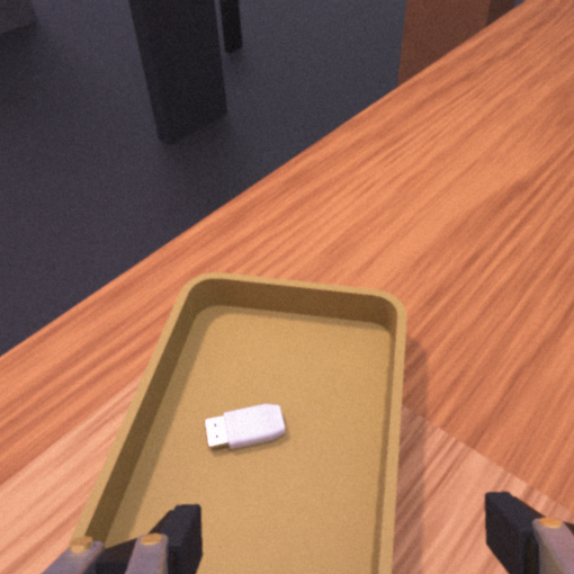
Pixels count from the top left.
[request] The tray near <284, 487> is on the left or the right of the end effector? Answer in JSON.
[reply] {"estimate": "left"}
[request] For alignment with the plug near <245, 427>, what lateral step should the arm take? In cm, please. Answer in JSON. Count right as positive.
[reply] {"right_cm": -3.6}
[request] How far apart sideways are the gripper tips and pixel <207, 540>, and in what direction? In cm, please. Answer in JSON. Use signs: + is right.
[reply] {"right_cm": -5.0}
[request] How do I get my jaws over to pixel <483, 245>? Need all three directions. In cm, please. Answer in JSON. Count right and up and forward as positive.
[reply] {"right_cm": 10.9, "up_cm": 9.2, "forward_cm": 22.3}
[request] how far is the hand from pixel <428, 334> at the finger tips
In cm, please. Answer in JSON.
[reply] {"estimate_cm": 18.6}
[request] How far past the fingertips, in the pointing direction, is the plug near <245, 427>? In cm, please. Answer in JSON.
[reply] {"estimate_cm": 11.9}
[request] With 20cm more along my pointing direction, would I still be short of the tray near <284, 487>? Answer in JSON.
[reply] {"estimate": false}
